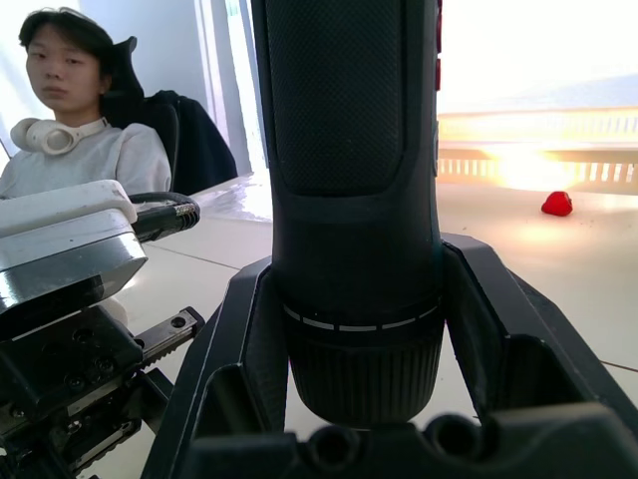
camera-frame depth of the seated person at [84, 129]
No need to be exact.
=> 96 centimetres.
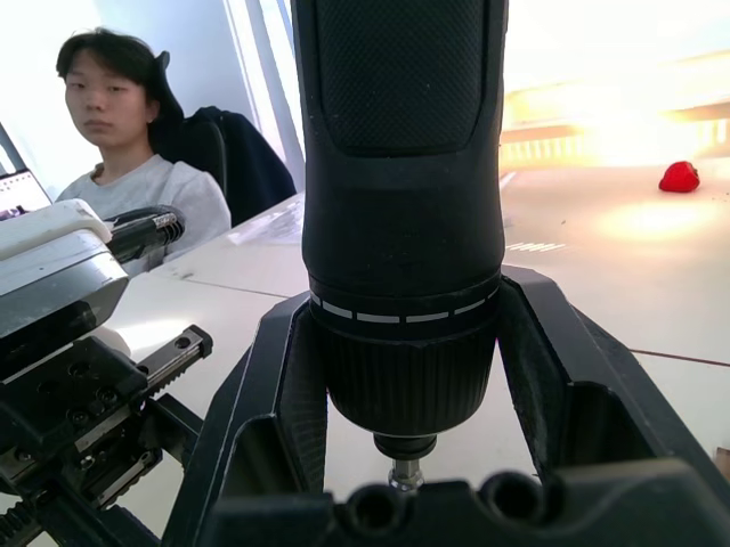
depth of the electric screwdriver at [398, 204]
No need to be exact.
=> 7 centimetres.
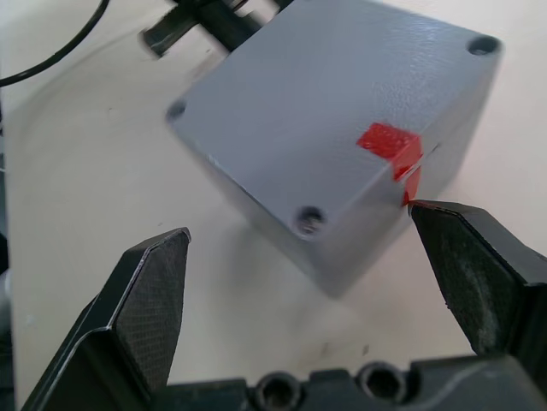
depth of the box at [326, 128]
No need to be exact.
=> 9 centimetres.
